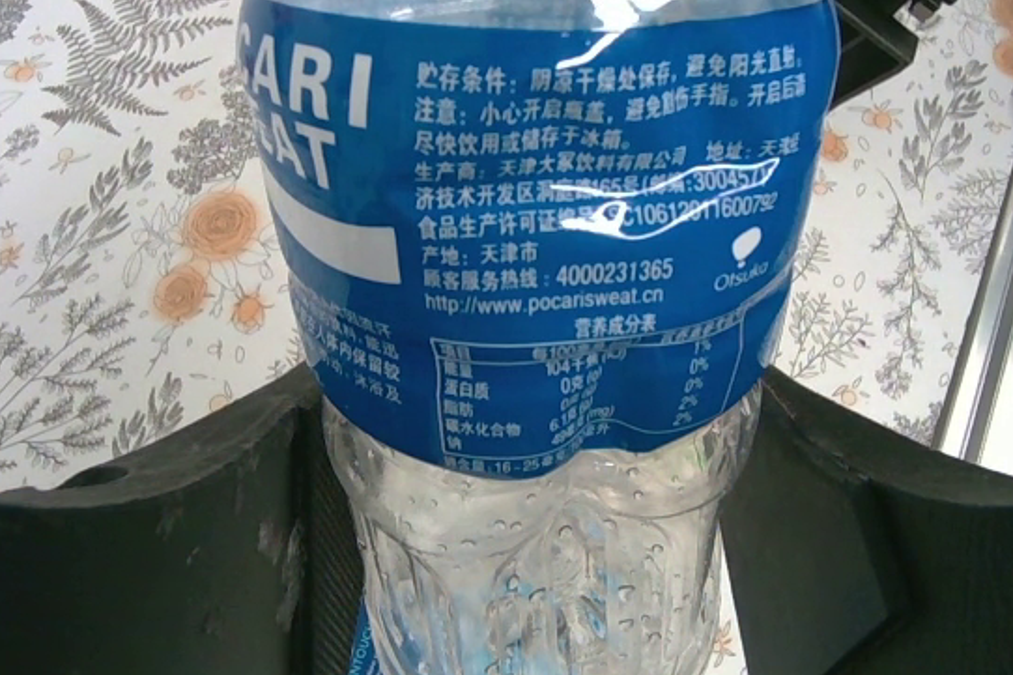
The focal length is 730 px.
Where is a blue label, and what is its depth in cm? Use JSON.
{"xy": [541, 227], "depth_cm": 6.1}
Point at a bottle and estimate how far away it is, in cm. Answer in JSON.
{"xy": [537, 40], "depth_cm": 5.4}
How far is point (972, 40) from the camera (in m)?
0.457
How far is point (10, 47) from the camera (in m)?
0.440
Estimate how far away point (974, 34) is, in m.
0.458
